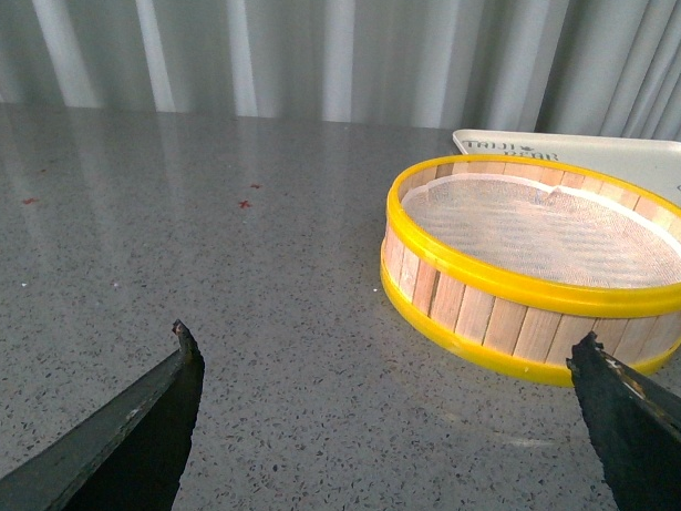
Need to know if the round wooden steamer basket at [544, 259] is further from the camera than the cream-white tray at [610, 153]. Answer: No
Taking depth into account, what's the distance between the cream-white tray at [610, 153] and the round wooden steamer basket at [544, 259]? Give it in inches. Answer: 18.1 inches or so.
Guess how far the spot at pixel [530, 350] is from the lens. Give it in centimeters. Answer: Close to 24.9 centimeters.
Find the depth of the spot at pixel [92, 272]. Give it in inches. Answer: It's about 13.2 inches away.
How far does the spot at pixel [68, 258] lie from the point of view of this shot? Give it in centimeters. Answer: Its depth is about 35.2 centimeters.
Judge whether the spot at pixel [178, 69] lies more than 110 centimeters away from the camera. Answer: No
